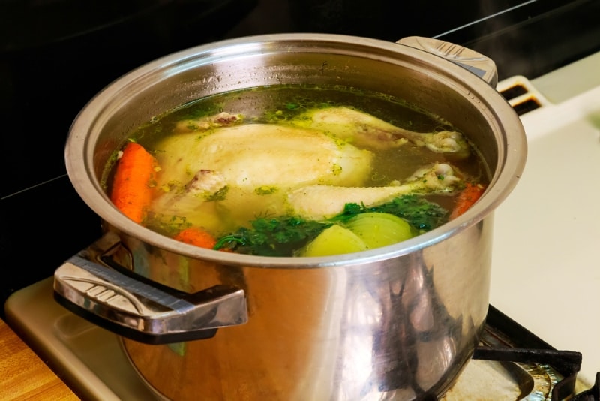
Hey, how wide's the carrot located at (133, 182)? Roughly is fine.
1 inch
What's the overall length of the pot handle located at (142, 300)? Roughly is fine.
4 inches
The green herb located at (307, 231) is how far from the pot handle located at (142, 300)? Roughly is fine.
6 inches
